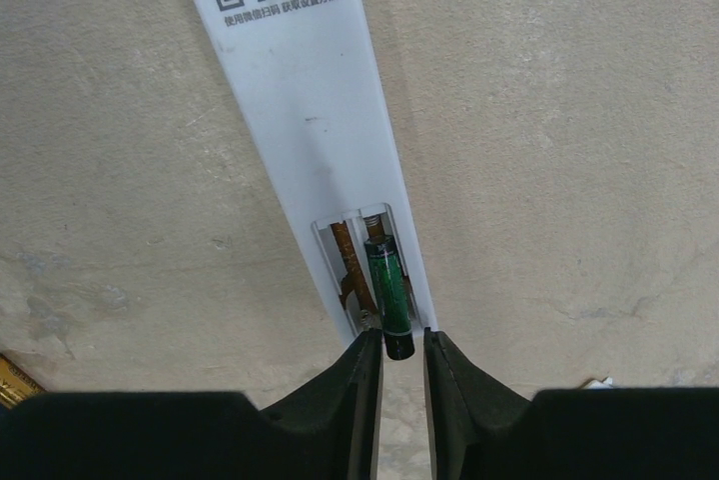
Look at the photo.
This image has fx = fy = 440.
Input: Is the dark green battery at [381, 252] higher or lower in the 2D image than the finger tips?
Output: higher
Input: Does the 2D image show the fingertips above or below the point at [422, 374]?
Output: above
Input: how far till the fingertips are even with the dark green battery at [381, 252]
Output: 0.8 centimeters
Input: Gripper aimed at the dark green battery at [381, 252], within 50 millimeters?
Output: yes
